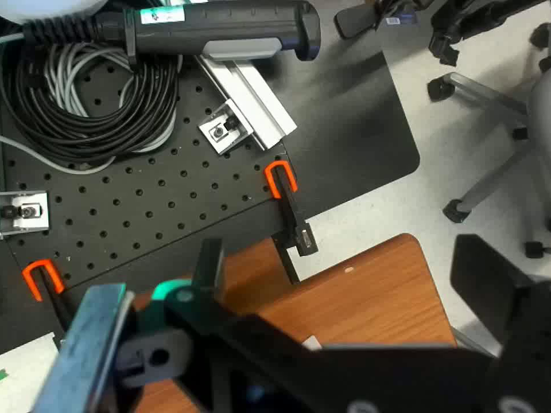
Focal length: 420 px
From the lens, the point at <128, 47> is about 37.5 cm away.
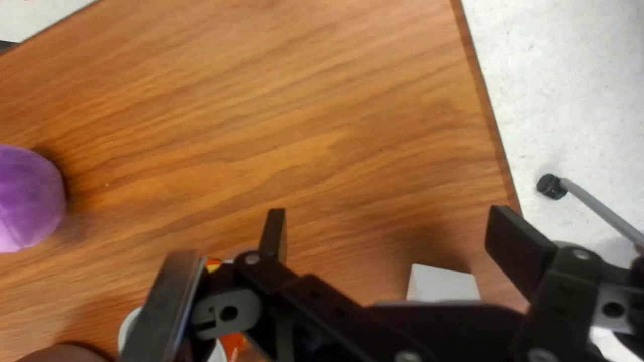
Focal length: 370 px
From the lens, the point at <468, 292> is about 21.7 cm away.
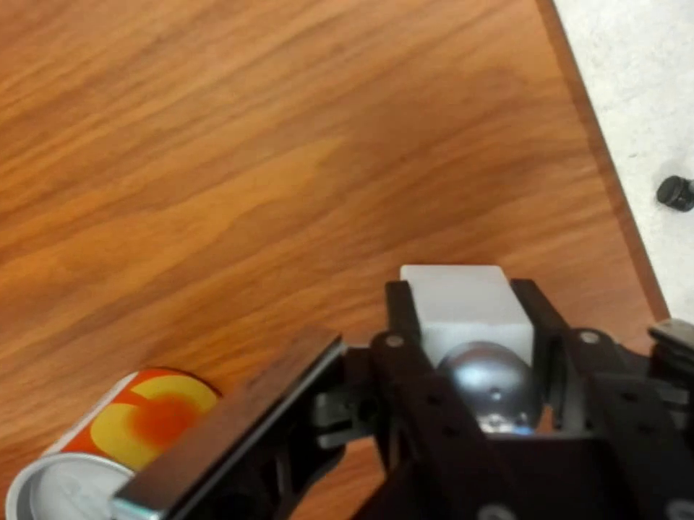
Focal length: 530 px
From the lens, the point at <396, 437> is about 10.5 cm away.
